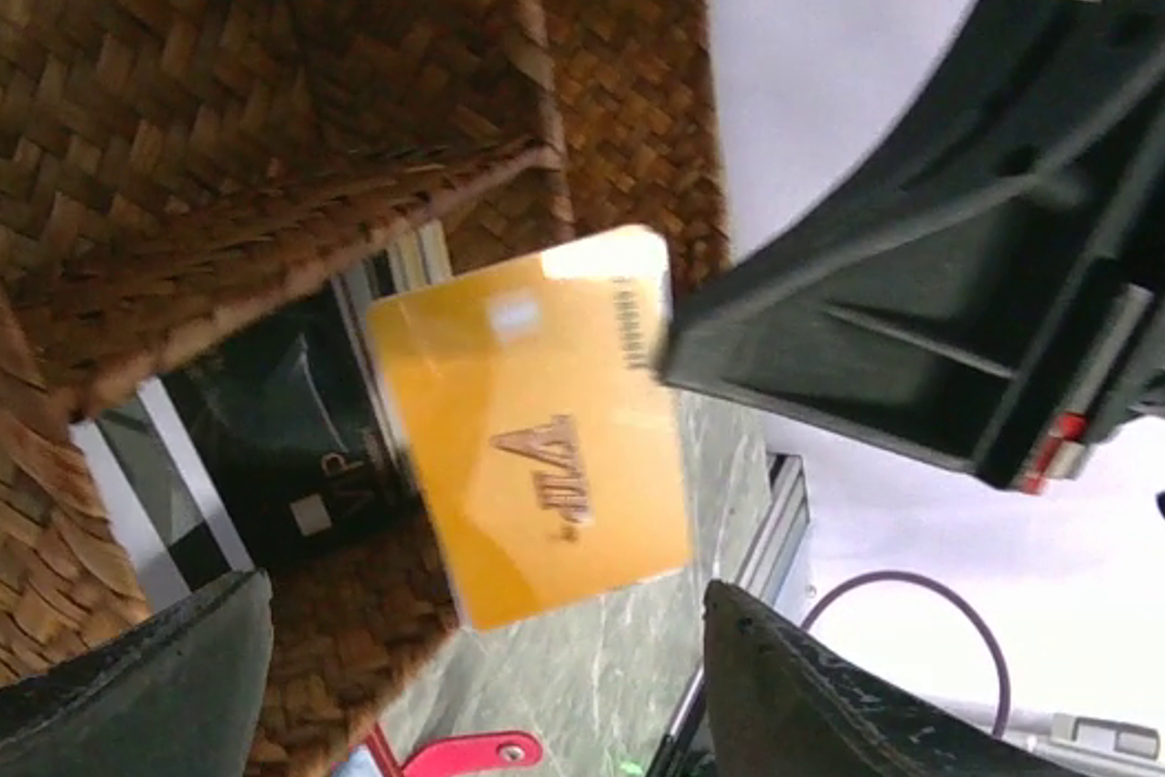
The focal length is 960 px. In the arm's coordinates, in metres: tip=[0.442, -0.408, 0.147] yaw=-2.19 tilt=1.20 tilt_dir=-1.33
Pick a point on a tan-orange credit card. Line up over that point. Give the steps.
Tan-orange credit card: at (515, 347)
Where the gripper would land: (17, 526)
Gap right in the image ≈ 0.032 m
Gap up in the image ≈ 0.040 m
Image right, in the arm's axes = (cos(yaw), sin(yaw)) = (cos(-2.19), sin(-2.19)) = (-0.580, -0.814)
Image up, in the arm's axes = (-sin(yaw), cos(yaw)) = (0.814, -0.580)
Move = gap right * image right + gap up * image up = 0.032 * (-0.580, -0.814) + 0.040 * (0.814, -0.580) = (0.014, -0.049) m
Target = tip + move = (0.442, -0.408) + (0.014, -0.049) = (0.456, -0.457) m
Length of the move = sqrt(0.014^2 + (-0.049)^2) = 0.051 m
Already lined up (within 0.02 m)? 0.051 >= 0.02, so no
